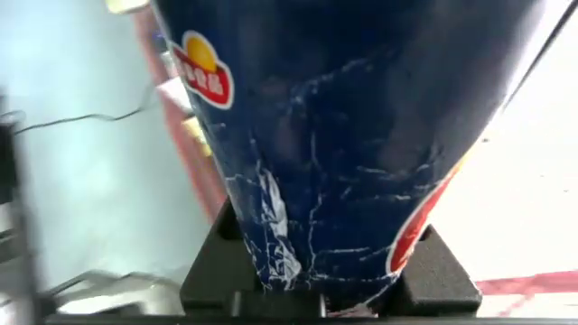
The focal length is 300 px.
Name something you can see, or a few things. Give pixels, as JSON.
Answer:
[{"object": "can", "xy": [344, 135]}]

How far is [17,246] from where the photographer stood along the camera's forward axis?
41.3 cm

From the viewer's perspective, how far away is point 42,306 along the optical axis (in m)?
0.38

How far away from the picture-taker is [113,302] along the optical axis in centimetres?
70.8

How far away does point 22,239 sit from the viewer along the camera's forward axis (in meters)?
0.42

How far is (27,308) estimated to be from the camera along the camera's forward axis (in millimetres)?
369
